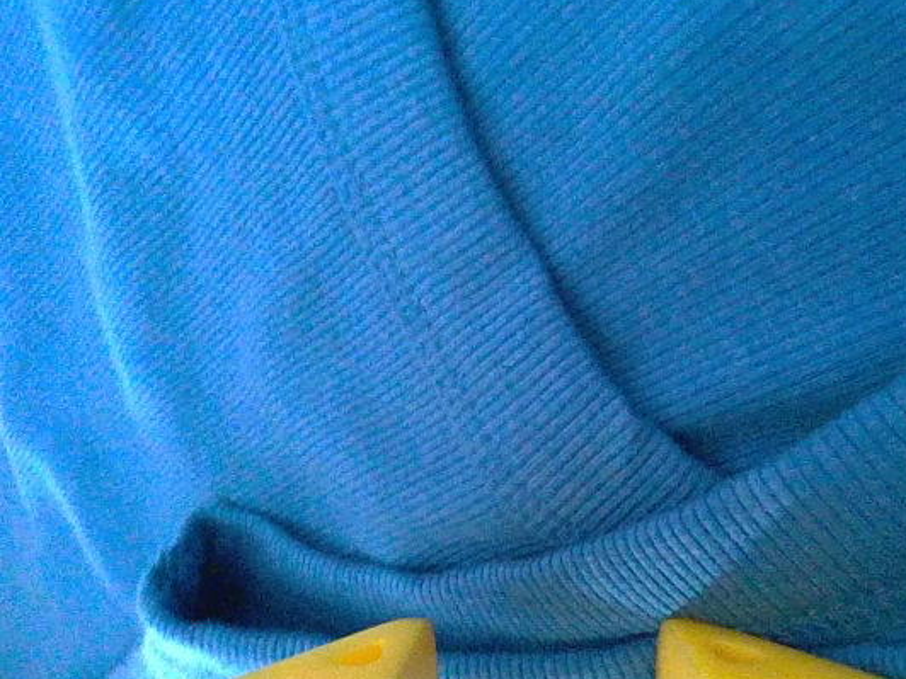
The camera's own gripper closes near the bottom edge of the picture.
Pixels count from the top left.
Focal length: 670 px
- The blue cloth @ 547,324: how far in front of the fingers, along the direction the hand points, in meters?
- Around 0.016 meters forward.
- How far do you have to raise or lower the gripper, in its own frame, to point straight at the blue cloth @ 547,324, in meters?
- Move the gripper 0.043 meters up.
